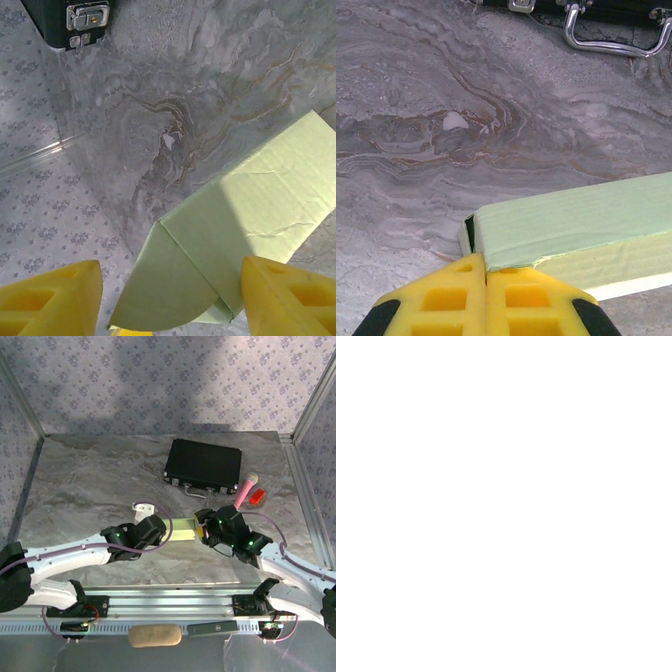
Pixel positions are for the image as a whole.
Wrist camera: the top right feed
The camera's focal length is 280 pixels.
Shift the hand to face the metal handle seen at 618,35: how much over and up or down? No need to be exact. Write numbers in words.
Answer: right by one hundred forty-two millimetres, up by seventy-five millimetres
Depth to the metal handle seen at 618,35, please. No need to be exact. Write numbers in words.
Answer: two hundred ninety millimetres
